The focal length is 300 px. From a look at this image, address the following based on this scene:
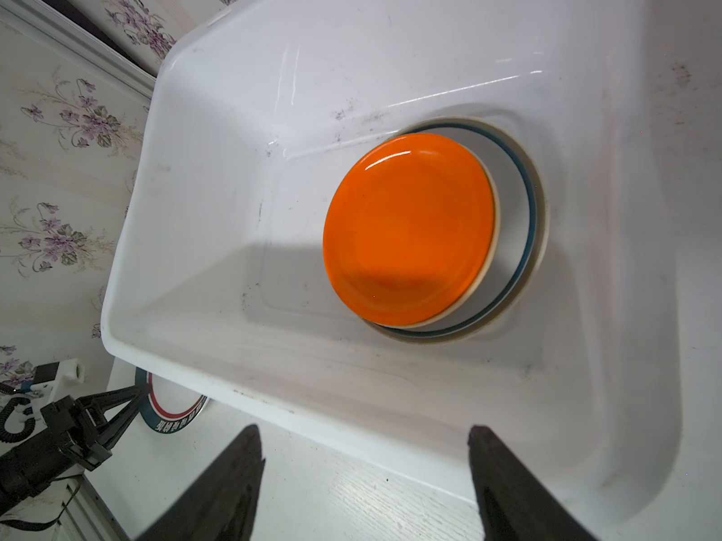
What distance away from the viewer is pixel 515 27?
9.60 inches

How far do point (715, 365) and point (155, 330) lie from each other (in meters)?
0.458

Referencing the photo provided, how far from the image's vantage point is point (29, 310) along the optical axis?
526mm

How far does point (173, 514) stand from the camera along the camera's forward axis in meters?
0.063

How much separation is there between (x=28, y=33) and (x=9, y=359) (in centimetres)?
50.3

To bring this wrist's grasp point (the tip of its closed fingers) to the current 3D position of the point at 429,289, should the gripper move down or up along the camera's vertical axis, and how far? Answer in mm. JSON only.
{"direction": "up", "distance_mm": 37}

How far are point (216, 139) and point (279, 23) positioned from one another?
0.159 m

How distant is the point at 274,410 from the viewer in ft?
0.564

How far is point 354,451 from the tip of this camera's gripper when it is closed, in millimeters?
59

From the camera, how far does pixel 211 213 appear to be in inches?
15.07

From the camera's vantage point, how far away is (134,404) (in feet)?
1.428

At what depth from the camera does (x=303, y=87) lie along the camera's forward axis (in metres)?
0.344

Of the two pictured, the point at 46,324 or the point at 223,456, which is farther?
the point at 46,324

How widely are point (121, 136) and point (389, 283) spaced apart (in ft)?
2.184

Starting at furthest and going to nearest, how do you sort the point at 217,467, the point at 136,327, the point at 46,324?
the point at 46,324 > the point at 136,327 > the point at 217,467

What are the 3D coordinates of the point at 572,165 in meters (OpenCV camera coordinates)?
(0.174, -0.081, 0.251)

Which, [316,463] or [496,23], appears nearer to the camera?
[496,23]

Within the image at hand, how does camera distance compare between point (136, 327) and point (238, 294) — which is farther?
point (238, 294)

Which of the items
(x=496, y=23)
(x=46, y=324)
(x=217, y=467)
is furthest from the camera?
(x=46, y=324)

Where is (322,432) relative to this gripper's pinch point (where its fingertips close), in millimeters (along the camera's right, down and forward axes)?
(-19, 27, 60)

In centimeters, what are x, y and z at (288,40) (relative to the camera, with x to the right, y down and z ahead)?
(-7.1, -20.8, 29.2)

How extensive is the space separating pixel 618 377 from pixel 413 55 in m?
0.293

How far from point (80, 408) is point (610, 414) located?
0.541 metres

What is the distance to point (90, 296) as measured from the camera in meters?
0.595

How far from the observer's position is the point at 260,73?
33.4cm

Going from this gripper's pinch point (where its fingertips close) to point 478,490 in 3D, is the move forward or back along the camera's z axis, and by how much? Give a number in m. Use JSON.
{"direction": "back", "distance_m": 0.023}

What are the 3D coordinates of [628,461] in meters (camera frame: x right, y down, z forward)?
(0.086, 0.057, 0.099)
